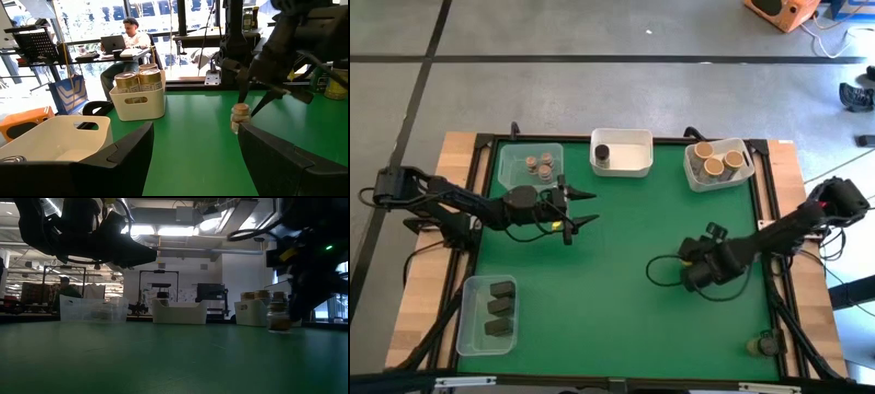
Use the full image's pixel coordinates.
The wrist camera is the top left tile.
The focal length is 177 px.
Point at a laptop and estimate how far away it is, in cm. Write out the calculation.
Location: (111, 44)
Endpoints: (102, 46), (124, 42)
Size in the image = √((124 - 102)² + (46 - 42)²) = 22 px
Actual size ≈ 28.1 cm
Distance from the camera = focal length · actual size / size in the image = 177 · 28.1 / 22 = 226.1 cm
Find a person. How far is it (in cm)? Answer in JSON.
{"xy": [131, 33], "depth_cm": 254.3}
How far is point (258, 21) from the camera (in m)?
0.92
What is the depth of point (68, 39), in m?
3.32
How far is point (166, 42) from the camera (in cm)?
310.8
